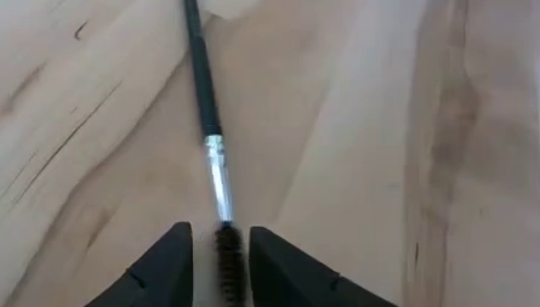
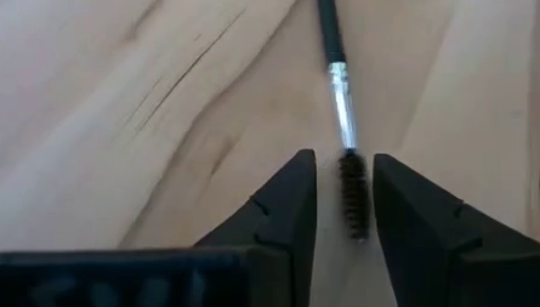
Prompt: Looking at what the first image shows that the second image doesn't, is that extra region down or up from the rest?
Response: up

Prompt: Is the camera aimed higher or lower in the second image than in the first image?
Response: lower

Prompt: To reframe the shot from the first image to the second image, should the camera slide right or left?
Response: left

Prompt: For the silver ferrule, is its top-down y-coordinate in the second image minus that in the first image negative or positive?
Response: negative

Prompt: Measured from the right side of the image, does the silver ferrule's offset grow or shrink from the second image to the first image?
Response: grow

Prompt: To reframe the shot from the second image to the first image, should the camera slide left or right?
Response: right

